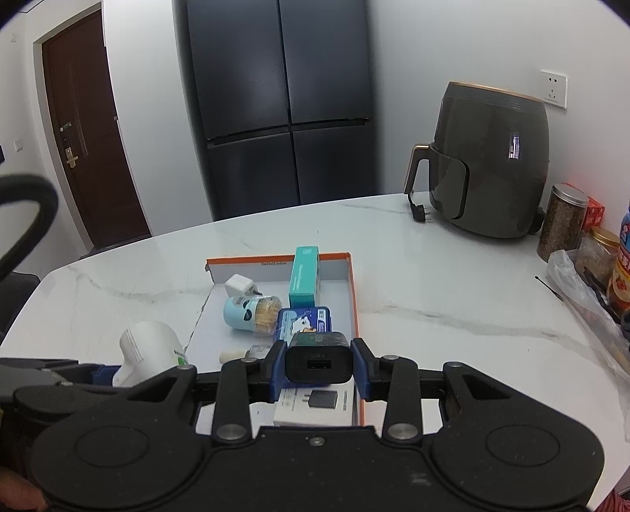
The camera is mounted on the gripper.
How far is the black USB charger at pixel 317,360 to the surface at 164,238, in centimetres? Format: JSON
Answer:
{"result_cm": 65.0}
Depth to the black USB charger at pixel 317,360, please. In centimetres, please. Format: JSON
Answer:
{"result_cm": 12.7}
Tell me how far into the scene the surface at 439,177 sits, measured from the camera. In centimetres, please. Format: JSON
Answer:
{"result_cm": 53.9}
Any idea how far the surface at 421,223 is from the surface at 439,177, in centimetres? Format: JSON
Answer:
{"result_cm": 10.7}
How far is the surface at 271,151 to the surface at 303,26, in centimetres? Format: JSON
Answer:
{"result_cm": 64.8}
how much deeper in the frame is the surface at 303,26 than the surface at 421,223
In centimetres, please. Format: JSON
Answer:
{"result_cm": 37.0}
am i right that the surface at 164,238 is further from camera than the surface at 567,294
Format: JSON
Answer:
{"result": true}
